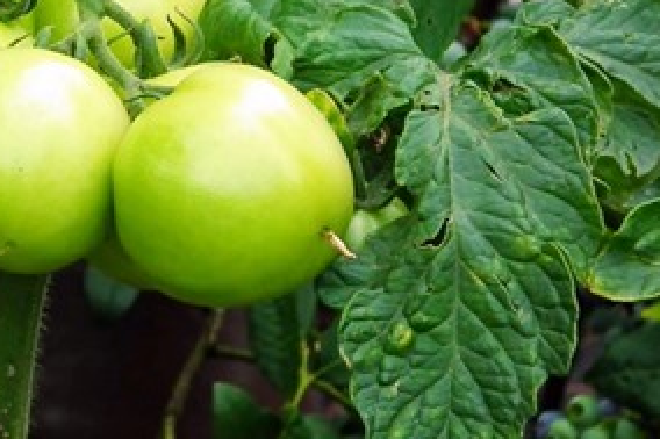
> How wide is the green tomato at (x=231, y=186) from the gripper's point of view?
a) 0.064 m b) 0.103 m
a)
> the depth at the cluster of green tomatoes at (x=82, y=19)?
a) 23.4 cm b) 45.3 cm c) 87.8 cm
c)
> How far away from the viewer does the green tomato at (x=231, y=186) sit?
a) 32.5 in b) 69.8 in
a)
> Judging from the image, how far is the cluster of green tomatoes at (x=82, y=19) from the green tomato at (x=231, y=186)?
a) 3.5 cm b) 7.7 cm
b)
